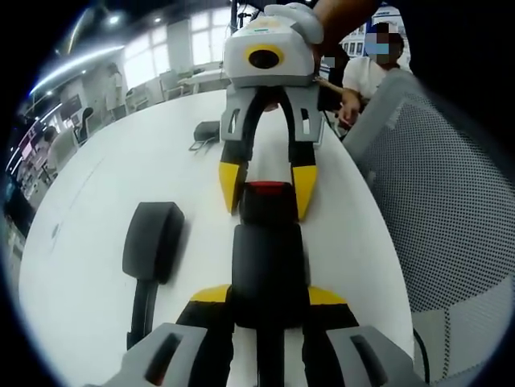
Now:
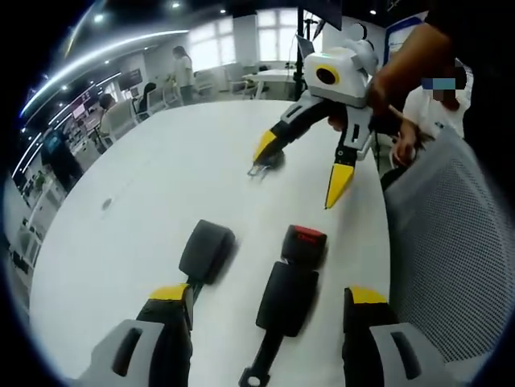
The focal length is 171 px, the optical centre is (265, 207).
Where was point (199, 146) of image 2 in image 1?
[137, 144]
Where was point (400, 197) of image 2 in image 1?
[360, 145]
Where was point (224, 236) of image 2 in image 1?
[168, 214]
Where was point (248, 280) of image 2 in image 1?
[210, 263]
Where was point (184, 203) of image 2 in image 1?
[126, 199]
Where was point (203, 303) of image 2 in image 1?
[163, 308]
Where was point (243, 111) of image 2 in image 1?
[179, 106]
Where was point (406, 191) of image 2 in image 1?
[364, 134]
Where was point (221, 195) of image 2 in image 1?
[163, 180]
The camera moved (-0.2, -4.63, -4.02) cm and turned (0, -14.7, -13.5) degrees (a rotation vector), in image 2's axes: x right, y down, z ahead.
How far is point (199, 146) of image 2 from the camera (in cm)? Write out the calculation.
Match in image 1: (137, 144)
Lens distortion: too large to triangulate
Depth by eye ≈ 40.7 cm
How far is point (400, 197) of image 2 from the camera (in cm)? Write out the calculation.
Match in image 1: (360, 145)
Lens distortion: too large to triangulate
Depth by eye ≈ 23.7 cm
